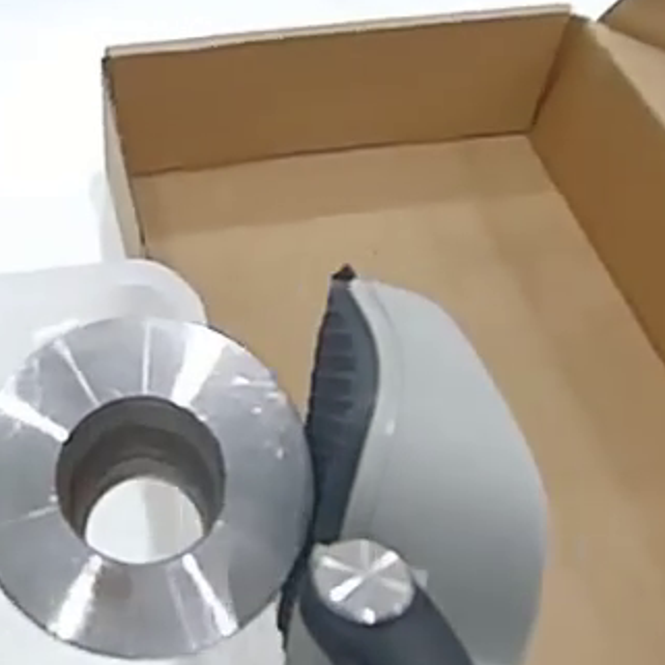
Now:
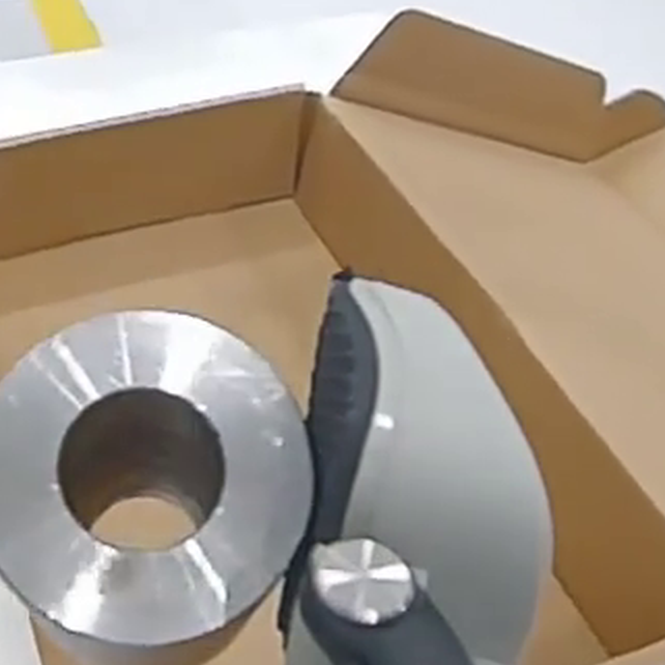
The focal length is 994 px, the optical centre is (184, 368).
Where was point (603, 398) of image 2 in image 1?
out of view
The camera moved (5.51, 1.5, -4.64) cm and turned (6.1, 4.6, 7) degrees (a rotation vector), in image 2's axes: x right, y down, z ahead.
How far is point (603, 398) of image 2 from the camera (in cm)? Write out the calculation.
In image 1: out of view, so can't triangulate
Depth by eye ~ 36.7 cm
